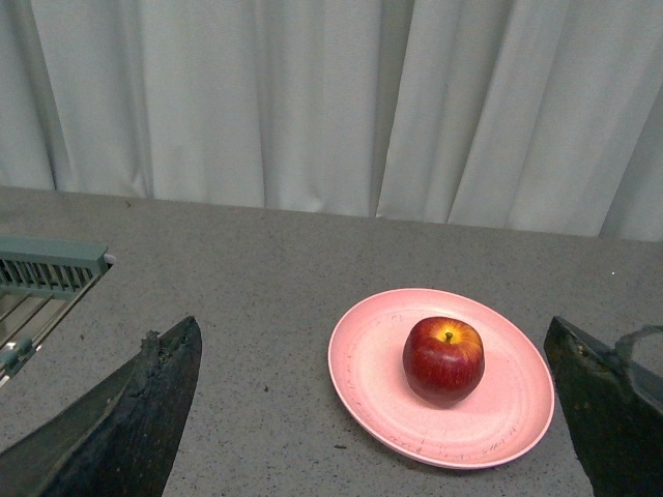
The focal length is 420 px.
Left or right: which direction should I push the apple at (442, 351) to widen its gap from the photo's centre line?
right

In the camera image, does the apple at (442, 351) fail to be on the gripper's left?
yes

